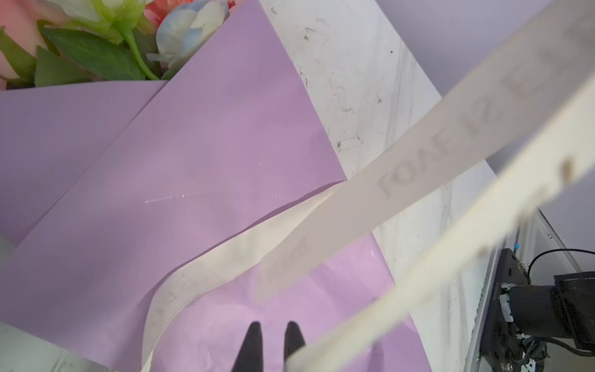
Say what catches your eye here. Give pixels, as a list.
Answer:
- cream lettered ribbon (438, 149)

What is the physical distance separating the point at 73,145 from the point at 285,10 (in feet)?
1.07

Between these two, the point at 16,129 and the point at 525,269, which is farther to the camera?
the point at 525,269

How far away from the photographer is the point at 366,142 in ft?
1.26

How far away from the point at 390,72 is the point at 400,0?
208 mm

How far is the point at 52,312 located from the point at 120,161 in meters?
0.09

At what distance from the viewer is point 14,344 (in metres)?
0.14

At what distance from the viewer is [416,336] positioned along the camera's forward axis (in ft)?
0.92

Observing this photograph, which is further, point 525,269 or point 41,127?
point 525,269

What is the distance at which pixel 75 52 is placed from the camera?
0.522ft

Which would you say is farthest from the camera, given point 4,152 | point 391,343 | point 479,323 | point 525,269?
point 525,269

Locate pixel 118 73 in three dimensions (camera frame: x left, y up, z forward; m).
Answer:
(0.123, 0.072, 0.174)

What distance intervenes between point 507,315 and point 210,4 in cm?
52.1

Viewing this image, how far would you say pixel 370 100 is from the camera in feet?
1.38

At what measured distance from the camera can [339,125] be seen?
0.36 m

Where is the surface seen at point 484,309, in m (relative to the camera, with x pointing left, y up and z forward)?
(-0.269, -0.166, 0.411)

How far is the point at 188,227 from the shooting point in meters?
0.18

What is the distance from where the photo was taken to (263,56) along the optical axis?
255 mm
